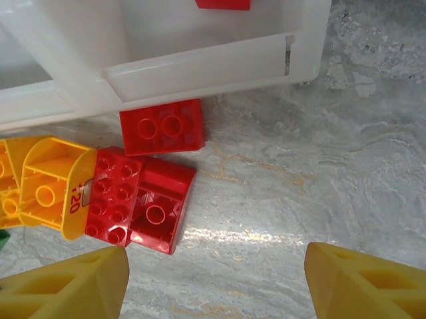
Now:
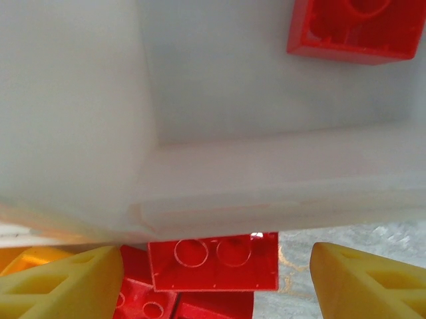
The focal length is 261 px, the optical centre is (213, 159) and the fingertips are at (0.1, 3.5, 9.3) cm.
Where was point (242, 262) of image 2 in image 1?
[177, 133]
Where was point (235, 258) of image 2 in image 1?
[173, 131]
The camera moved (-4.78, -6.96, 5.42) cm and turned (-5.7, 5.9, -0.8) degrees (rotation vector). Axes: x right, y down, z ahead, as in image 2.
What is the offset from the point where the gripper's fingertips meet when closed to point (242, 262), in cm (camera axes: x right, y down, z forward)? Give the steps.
Same point in image 1: (177, 133)
Lens distortion: small
Corrected for the turn = (177, 133) rotated by (5.7, -5.9, 0.8) degrees = (149, 105)
Shift in y = 105 − 262 = -157 px
Pixels from centre = 105 − 159 = -54 px
Depth = (focal length × move down − pixels from centre × move ahead) / shift = (261 × (-6.96) − (-54) × 5.42) / (-157) = (-1816.56 − (-292.68)) / (-157) = -1523.88 / (-157) = 9.7 cm
Right of the camera = (x − centre x) × depth / focal length = (242 − 213) × 9.7 / 261 = 1.1 cm
Down from the camera = (y − centre y) × depth / focal length = (262 − 159) × 9.7 / 261 = 3.8 cm
Offset = (right, down, depth) − fingertips = (1.1, 3.8, 9.7) − (0.1, 3.5, 9.3) = (1.0, 0.3, 0.4) cm
Would the fingertips close on that exact spot? yes
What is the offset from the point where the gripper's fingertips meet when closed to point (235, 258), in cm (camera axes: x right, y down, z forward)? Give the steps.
Same point in image 1: (173, 131)
Lens distortion: small
Corrected for the turn = (173, 131) rotated by (5.7, -5.9, 0.8) degrees = (145, 103)
Shift in y = 103 − 258 = -155 px
Pixels from centre = 103 − 159 = -56 px
Depth = (focal length × move down − pixels from centre × move ahead) / shift = (261 × (-6.96) − (-56) × 5.42) / (-155) = (-1816.56 − (-303.52)) / (-155) = -1513.04 / (-155) = 9.8 cm
Right of the camera = (x − centre x) × depth / focal length = (235 − 213) × 9.8 / 261 = 0.8 cm
Down from the camera = (y − centre y) × depth / focal length = (258 − 159) × 9.8 / 261 = 3.7 cm
Offset = (right, down, depth) − fingertips = (0.8, 3.7, 9.8) − (0.1, 3.5, 9.3) = (0.7, 0.2, 0.5) cm
Would the fingertips close on that exact spot? yes
